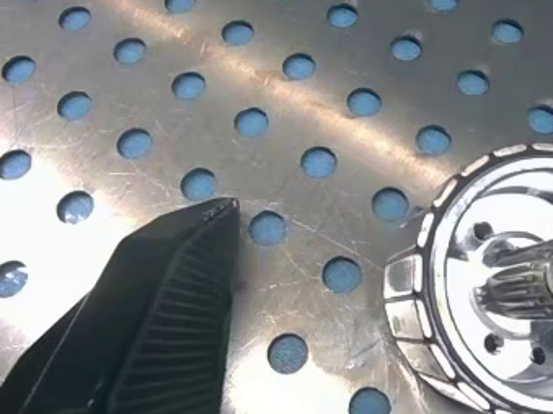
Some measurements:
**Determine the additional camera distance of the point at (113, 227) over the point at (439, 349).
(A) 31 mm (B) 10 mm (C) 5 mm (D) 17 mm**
A

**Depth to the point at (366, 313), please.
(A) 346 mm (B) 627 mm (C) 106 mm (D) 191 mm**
C

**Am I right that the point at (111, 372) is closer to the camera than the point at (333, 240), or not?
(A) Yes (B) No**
A

